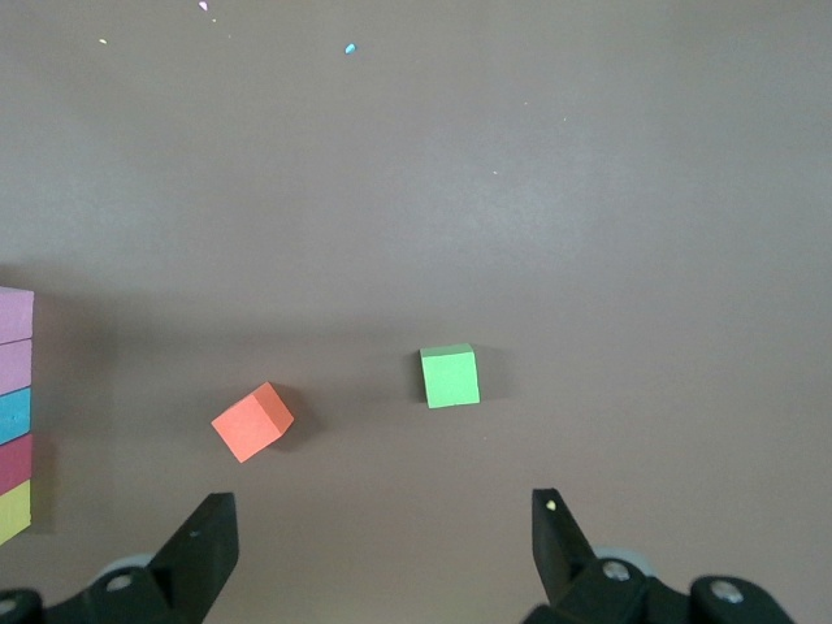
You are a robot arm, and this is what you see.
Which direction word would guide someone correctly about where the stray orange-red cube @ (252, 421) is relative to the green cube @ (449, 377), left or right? left
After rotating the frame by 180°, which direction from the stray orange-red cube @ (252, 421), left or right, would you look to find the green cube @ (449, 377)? left
